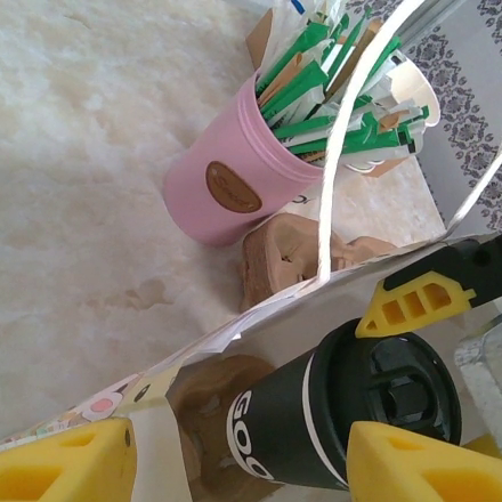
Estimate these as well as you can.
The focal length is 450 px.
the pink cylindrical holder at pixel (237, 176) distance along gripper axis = 30.4 cm
